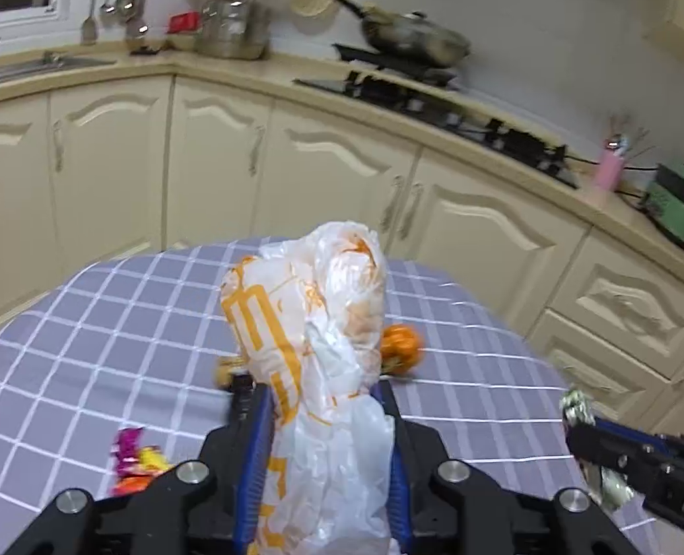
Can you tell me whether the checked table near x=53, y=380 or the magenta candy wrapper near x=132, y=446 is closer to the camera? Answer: the magenta candy wrapper
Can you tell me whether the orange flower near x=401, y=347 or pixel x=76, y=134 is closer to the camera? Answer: the orange flower near x=401, y=347
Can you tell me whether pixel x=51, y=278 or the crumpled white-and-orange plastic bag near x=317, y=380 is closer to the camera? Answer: the crumpled white-and-orange plastic bag near x=317, y=380
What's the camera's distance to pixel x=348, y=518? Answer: 9.0 cm
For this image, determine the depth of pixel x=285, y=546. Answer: 9.4 cm
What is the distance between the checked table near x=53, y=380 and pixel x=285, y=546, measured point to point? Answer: 22.3 cm
